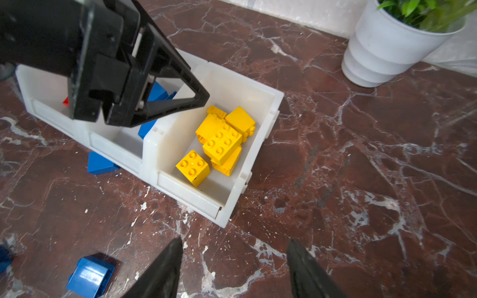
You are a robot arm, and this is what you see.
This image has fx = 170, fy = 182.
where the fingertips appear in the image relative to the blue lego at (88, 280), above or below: above
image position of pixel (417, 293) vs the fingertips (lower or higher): lower
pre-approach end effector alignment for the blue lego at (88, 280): 6.8 inches to the left / 5.4 inches down
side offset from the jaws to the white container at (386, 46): 9.5 inches to the right
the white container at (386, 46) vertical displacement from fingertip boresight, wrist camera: 4.1 inches up
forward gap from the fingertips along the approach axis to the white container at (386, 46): 9.2 inches
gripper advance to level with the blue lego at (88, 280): 2.2 inches
